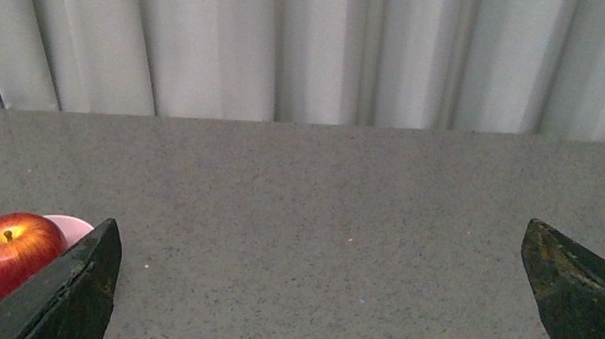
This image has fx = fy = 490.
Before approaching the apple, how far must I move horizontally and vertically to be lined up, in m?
Just 0.218 metres left and 0.209 metres down.
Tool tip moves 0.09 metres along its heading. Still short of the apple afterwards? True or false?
True.
